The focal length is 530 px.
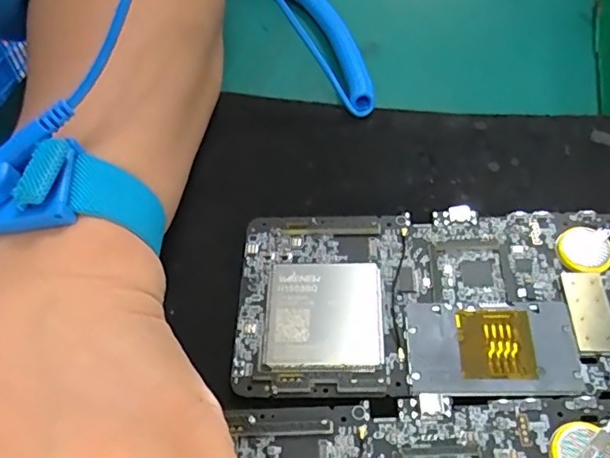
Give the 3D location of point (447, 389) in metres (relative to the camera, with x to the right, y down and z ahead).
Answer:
(0.048, 0.054, 0.175)

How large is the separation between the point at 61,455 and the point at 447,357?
11.9 centimetres

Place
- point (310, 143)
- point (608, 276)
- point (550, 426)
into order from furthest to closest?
point (310, 143), point (608, 276), point (550, 426)

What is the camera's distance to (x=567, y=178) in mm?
223

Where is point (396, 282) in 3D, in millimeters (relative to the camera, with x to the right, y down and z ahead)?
(35, 20, 201)

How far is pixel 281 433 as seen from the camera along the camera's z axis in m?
0.173

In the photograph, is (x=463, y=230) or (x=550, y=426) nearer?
(x=550, y=426)

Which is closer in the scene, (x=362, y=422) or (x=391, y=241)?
(x=362, y=422)

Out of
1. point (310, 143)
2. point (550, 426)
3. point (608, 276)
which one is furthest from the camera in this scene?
point (310, 143)

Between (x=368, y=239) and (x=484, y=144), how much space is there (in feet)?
0.252

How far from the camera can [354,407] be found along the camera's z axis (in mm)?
176

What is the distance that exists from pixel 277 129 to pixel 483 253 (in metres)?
0.111

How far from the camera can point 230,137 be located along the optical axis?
24.7cm

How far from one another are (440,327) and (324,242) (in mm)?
56

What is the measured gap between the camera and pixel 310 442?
0.172 metres

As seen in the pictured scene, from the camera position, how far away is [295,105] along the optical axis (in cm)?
26.3

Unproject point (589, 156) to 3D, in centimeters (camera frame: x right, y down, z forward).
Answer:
(12.6, -3.2, 22.9)

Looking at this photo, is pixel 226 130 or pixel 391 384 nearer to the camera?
pixel 391 384

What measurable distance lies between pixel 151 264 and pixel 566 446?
141 millimetres

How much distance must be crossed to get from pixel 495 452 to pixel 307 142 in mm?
150

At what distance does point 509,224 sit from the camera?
0.208 metres

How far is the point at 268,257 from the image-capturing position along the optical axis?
21.1 centimetres

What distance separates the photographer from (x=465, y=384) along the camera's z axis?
17.5 cm
